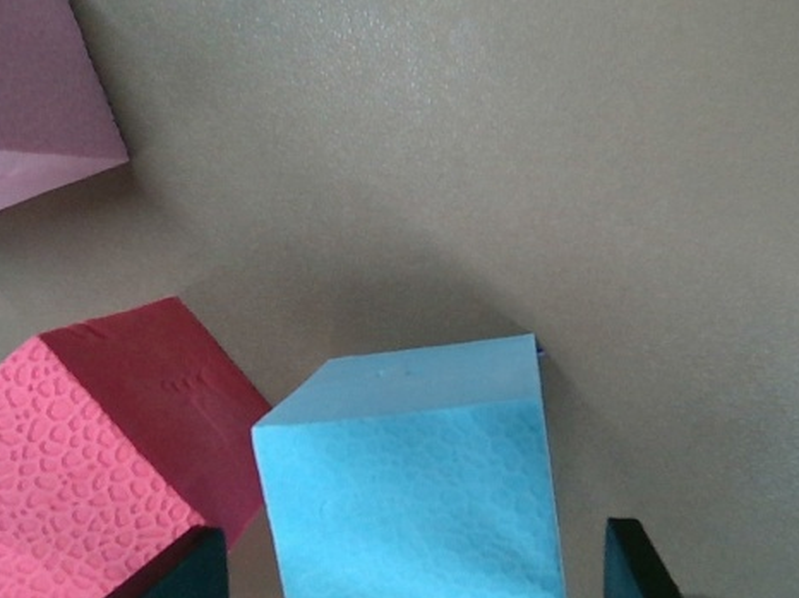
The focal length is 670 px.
Operator: how far should the hand go to the side and up or down to be in front of the red cube at (x=66, y=468)
In centimetres, please. Just the number. Positive means right and down.
Robot: [-7.1, -3.0]
Operator: Give me the range from the camera to the red cube at (x=66, y=468). In centimetres, please. Just the number.
Robot: 13.8
